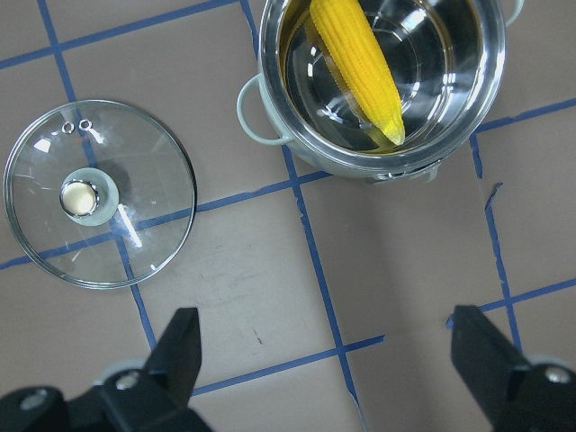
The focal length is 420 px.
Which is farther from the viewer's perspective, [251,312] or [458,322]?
[251,312]

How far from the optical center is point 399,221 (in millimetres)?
558

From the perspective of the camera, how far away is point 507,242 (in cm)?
56.9

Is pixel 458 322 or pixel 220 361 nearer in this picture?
pixel 458 322

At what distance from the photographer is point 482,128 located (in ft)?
1.802

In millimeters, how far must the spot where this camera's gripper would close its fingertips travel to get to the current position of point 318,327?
425

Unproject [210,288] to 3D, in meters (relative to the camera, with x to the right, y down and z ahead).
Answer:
(-0.113, 0.098, 0.556)

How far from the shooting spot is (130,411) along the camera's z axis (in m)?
0.087

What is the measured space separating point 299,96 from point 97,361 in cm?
43.3

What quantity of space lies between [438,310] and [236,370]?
28.7cm

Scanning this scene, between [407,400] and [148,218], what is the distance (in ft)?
1.409

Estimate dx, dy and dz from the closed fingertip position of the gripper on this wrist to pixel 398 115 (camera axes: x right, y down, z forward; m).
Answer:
(0.101, -0.146, 0.300)

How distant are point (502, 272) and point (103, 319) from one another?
0.539m

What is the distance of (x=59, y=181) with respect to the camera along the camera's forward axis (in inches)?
20.91

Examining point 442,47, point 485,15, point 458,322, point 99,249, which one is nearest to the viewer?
point 458,322

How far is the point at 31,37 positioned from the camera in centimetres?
51.0

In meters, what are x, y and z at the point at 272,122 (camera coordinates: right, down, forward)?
(-0.024, -0.095, 0.436)

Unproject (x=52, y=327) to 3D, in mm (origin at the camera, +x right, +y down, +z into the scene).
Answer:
(-319, 149, 551)

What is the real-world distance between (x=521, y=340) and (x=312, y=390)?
29.8cm

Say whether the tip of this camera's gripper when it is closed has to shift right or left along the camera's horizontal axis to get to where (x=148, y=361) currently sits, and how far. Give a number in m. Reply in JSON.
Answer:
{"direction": "left", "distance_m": 0.050}

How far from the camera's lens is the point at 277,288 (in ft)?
1.838

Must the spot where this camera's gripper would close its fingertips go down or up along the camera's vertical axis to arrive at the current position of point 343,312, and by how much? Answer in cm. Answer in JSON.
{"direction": "down", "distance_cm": 9.4}

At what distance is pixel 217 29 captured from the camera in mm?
520

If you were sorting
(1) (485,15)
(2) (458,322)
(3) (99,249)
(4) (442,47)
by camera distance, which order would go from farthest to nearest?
(3) (99,249) → (4) (442,47) → (1) (485,15) → (2) (458,322)

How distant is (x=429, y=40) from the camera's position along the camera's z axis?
0.484m

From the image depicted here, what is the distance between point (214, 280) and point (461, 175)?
35.3 cm
